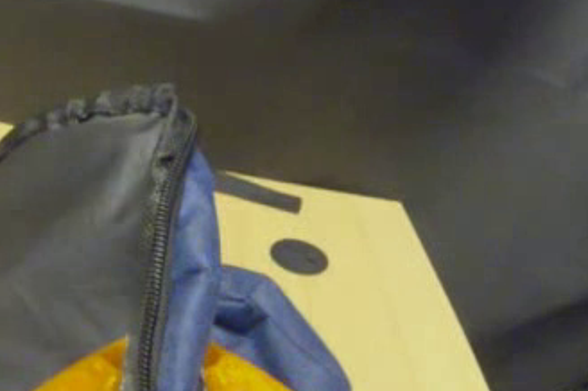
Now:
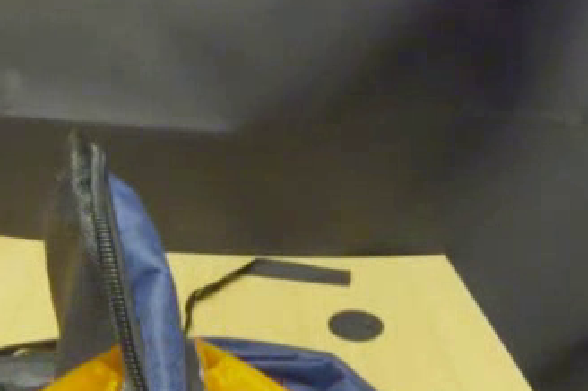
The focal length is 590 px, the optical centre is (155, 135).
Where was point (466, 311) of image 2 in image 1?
[418, 266]
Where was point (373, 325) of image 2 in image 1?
[317, 260]
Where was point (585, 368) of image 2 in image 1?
[531, 349]
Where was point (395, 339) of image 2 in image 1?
[338, 280]
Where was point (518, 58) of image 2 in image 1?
[515, 6]
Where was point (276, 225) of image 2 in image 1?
[230, 133]
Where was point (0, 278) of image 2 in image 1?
out of view
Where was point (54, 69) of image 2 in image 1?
out of view
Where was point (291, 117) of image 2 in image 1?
[264, 19]
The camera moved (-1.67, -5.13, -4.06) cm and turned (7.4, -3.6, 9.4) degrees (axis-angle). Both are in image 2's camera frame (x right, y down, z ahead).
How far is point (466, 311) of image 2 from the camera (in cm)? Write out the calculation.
Same point in image 1: (418, 266)
Lens distortion: too large to triangulate
Depth: about 54.1 cm
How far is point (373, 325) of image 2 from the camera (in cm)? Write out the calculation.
Same point in image 1: (317, 260)
Lens distortion: too large to triangulate
Depth: about 53.5 cm
